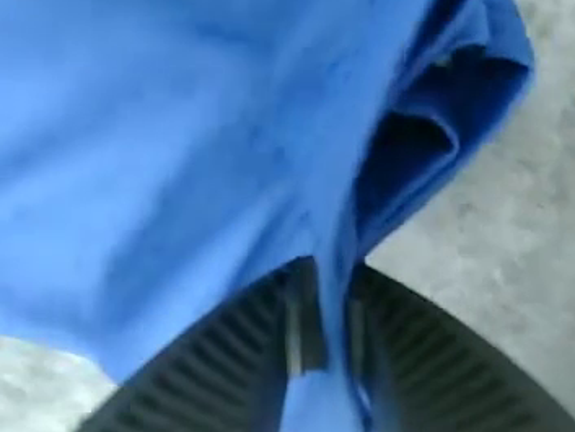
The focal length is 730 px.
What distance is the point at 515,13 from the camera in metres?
0.15

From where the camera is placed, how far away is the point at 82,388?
0.724ft

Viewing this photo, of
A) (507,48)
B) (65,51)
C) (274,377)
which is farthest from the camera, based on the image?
(65,51)

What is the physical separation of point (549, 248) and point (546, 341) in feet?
0.08

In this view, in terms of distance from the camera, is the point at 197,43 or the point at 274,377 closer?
the point at 274,377

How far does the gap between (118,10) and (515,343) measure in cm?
12.5

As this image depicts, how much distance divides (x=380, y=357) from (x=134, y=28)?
0.10 m

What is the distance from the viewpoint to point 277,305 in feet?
0.39

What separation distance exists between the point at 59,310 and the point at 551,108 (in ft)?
0.42

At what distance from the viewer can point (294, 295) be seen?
12.1 centimetres

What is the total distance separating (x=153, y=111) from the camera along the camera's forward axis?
0.558 ft

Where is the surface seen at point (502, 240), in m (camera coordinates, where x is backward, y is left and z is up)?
(-0.178, -0.053, -0.006)

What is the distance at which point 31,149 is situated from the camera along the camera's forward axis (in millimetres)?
177

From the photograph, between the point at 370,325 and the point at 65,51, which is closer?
the point at 370,325

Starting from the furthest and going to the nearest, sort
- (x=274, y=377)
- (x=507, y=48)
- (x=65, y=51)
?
(x=65, y=51) → (x=507, y=48) → (x=274, y=377)

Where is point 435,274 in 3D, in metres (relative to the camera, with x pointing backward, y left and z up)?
(-0.185, -0.038, -0.015)

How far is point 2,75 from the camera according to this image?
0.17 meters

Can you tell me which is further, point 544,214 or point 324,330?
point 544,214

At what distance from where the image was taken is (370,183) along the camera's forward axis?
14.8 centimetres

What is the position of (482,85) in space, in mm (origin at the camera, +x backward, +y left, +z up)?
(-147, -40, 27)

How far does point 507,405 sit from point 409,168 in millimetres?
64

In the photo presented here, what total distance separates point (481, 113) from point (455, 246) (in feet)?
0.15

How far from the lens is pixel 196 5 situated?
16.1 cm
